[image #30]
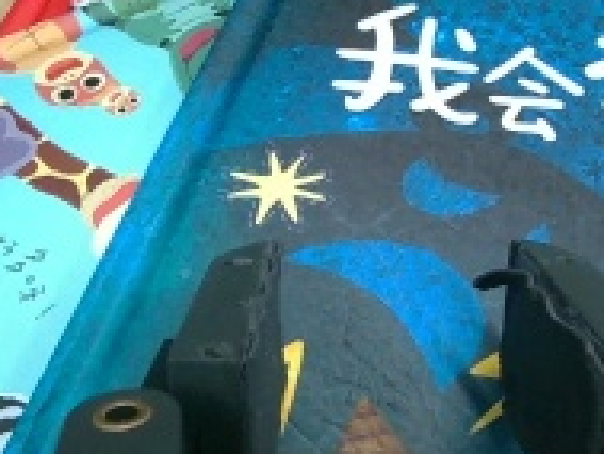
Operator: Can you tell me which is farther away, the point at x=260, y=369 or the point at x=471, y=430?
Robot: the point at x=471, y=430
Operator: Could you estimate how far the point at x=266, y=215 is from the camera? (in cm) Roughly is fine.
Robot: approx. 13 cm
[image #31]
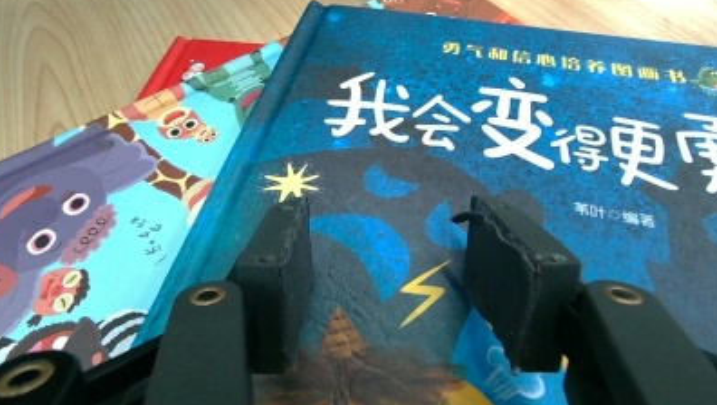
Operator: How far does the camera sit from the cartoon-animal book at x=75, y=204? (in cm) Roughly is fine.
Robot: approx. 14 cm
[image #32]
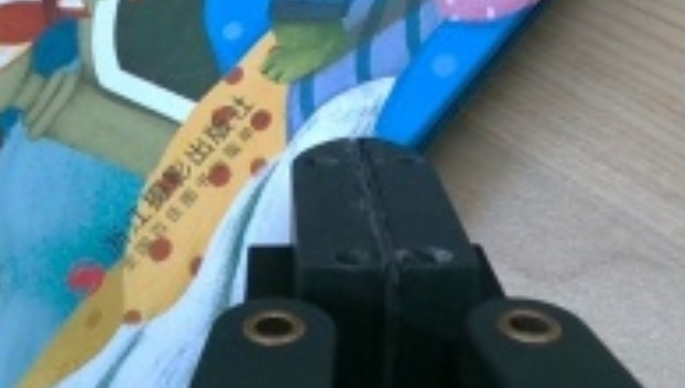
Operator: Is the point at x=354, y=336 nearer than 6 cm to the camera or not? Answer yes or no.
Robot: no
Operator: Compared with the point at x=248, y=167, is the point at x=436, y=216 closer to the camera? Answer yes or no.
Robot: yes
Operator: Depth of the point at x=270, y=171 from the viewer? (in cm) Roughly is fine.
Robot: approx. 14 cm
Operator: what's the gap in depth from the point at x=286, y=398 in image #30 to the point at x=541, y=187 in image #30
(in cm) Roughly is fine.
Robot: approx. 2 cm
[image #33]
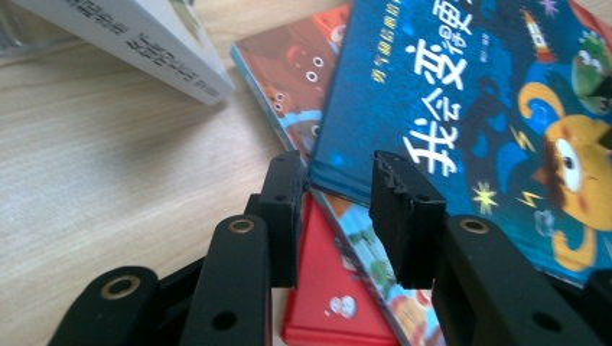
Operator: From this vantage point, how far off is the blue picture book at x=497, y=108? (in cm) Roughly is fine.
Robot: approx. 19 cm
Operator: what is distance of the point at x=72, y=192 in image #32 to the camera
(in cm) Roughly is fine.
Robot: approx. 15 cm
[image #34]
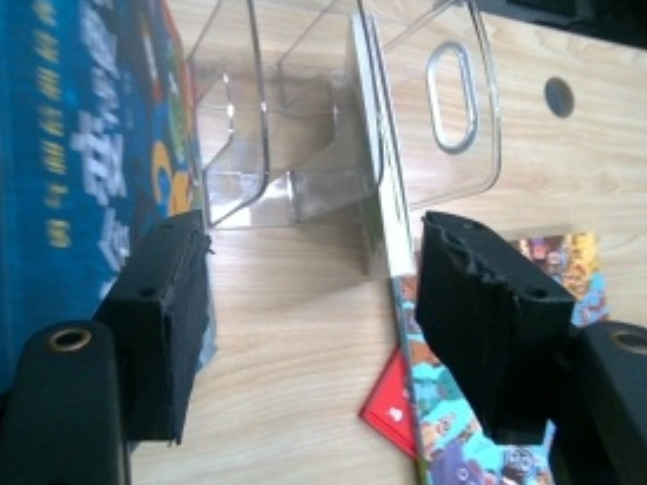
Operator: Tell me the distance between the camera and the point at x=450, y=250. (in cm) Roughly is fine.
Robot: approx. 10 cm
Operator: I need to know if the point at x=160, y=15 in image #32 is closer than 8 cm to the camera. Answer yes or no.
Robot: no
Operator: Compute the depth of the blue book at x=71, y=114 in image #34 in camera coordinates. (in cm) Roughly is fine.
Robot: approx. 13 cm
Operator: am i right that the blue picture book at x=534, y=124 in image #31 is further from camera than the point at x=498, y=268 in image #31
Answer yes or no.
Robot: yes
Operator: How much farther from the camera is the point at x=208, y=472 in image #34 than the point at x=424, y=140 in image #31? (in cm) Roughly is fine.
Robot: 24 cm
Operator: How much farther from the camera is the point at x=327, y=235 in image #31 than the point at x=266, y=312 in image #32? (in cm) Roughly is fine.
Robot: 4 cm
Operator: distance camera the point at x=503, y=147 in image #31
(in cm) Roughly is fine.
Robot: approx. 13 cm
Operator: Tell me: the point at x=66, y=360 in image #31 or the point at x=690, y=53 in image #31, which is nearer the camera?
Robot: the point at x=66, y=360 in image #31
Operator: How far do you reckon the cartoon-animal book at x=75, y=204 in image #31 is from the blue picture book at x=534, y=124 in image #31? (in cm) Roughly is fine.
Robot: approx. 16 cm
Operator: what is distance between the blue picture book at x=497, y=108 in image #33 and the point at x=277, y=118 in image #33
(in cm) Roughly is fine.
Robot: approx. 14 cm
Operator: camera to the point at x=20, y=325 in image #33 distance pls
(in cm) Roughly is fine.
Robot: approx. 12 cm
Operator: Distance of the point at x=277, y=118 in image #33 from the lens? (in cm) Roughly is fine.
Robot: approx. 15 cm
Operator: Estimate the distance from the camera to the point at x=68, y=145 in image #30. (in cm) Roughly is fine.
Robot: approx. 15 cm
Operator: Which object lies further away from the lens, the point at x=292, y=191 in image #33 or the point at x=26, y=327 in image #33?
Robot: the point at x=26, y=327 in image #33
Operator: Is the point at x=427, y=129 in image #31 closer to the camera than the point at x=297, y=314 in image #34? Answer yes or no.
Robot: yes
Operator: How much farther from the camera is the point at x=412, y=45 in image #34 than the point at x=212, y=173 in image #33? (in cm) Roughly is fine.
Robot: 27 cm
